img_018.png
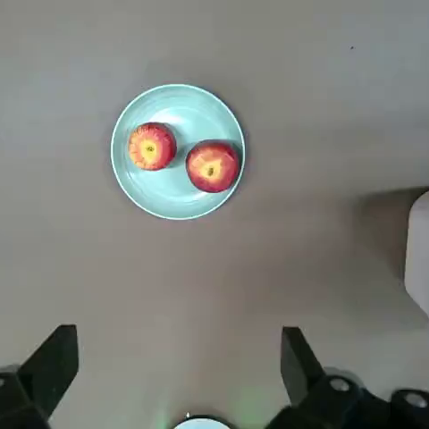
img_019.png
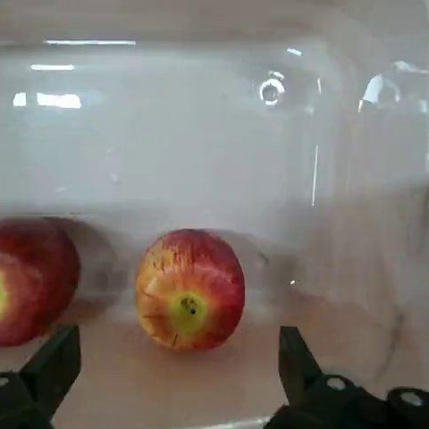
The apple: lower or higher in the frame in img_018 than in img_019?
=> higher
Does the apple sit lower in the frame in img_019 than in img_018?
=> yes
